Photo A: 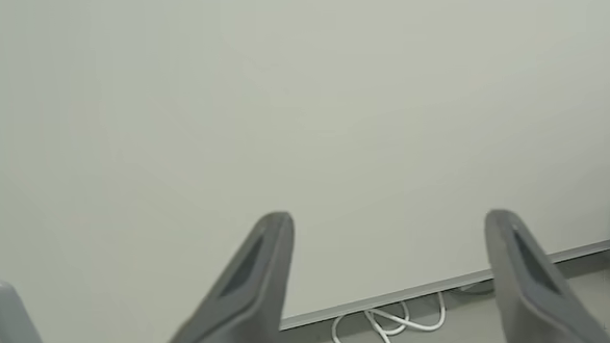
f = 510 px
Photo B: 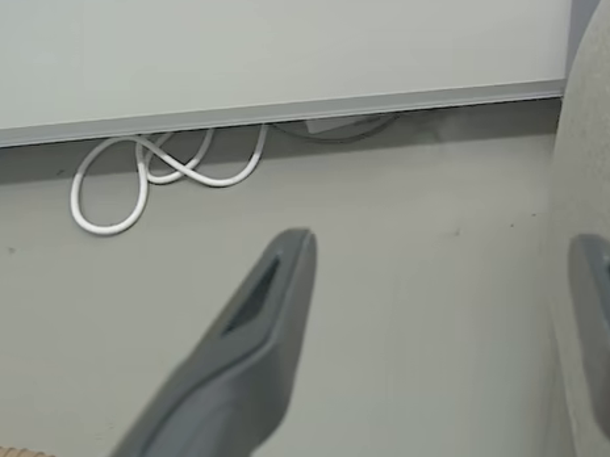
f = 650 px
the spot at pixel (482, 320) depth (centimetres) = 50.9
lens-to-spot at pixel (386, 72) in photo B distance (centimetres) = 61.1
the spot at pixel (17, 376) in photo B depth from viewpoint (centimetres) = 56.7
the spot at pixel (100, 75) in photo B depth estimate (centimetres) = 64.0
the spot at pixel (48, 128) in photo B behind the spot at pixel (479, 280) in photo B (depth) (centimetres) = 14.8
